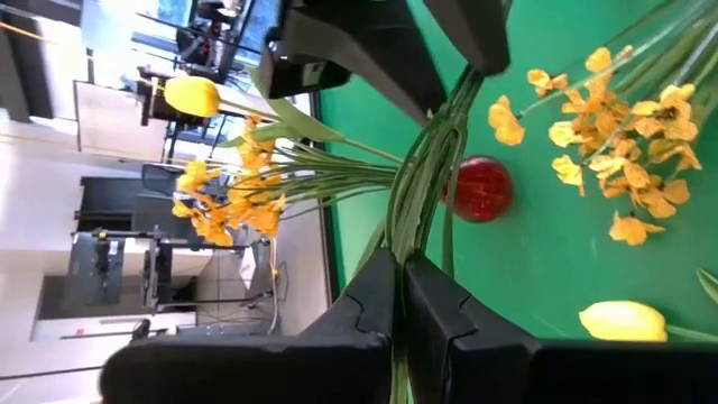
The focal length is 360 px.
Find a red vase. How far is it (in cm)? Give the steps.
Location: (485, 190)
Opposite edges: (483, 156), (483, 221)
Size in pixels = 221 − 156 = 65 px
True size ≈ 6.3 cm
Distance from the camera = focal length × true size ÷ size in pixels = 360 × 6.3 ÷ 65 = 34.9 cm
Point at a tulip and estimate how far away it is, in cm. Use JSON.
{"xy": [614, 320], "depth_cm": 25.1}
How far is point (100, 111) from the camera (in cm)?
347.2
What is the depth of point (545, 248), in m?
0.325
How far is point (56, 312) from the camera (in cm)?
379.2
